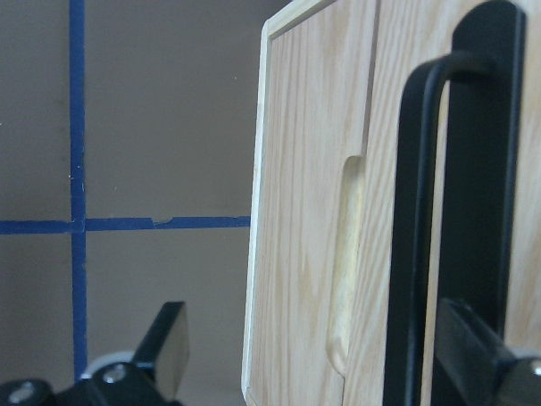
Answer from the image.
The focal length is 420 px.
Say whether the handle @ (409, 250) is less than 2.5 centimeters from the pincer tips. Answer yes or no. No
